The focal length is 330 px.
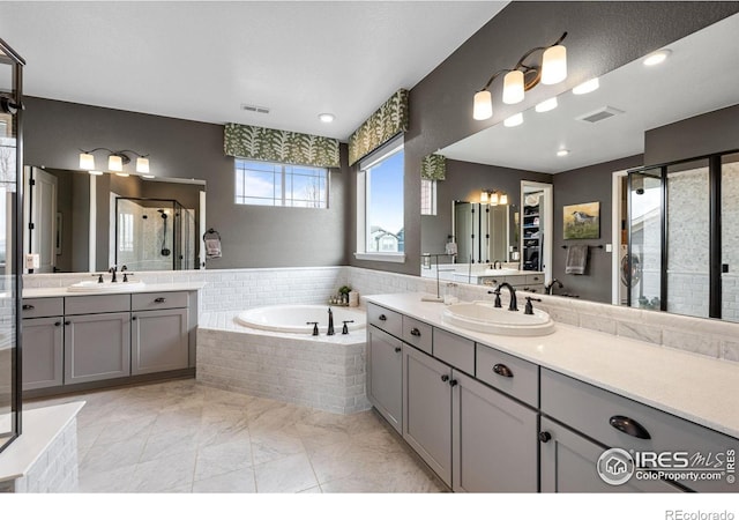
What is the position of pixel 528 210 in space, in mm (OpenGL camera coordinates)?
(915, 283, -1905)

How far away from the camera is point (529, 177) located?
1.90 metres

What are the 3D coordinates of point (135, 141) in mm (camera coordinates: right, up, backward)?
(-2445, 1237, -3457)

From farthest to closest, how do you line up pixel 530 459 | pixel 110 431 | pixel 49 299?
pixel 49 299
pixel 110 431
pixel 530 459

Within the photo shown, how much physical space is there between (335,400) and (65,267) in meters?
2.94

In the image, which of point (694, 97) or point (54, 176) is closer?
point (694, 97)

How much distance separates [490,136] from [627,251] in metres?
1.05

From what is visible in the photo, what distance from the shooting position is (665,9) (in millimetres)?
1278

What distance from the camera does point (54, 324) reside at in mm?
2711

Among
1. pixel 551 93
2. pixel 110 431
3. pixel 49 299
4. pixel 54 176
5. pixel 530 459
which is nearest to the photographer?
pixel 530 459

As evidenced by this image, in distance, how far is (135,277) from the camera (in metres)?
3.42

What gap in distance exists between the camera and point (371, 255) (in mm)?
3830

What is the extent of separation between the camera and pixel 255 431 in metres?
2.27

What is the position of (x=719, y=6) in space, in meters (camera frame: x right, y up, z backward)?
(1.21, 0.88, -1.14)

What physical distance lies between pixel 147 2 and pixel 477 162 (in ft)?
7.30

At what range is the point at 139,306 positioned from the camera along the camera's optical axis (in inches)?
117

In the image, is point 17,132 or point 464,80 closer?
point 17,132

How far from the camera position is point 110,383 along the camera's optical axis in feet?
9.53

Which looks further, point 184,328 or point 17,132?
point 184,328

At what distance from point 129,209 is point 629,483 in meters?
4.24

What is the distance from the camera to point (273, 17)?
6.73ft

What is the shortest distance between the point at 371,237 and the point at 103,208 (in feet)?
9.29

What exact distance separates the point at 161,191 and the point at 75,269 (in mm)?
1099
